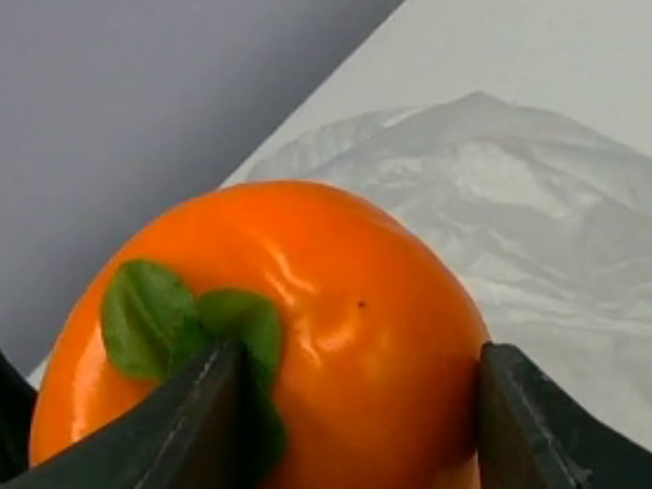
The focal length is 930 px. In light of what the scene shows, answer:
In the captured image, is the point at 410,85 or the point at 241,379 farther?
the point at 410,85

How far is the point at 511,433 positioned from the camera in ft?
0.381

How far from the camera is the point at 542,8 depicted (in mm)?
689

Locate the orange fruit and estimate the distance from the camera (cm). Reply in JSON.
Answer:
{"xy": [288, 400], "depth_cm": 13.3}

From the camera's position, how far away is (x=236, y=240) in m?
0.147

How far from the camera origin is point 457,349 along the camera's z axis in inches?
5.62

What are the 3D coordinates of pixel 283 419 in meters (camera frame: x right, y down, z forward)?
(-0.006, 0.025, 0.133)

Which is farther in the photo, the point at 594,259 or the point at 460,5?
the point at 460,5

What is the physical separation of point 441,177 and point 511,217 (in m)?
0.069

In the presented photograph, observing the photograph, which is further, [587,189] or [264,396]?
[587,189]

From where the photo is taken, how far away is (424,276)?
0.480 ft

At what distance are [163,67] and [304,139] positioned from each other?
0.130 meters

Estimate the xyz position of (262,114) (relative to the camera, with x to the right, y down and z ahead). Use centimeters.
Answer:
(-5.5, -11.4, 81.0)

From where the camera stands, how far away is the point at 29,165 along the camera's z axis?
696mm

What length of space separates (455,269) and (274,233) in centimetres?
41.3

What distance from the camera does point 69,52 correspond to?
26.90 inches

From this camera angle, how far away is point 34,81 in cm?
67.5

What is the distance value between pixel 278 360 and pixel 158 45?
62.8cm
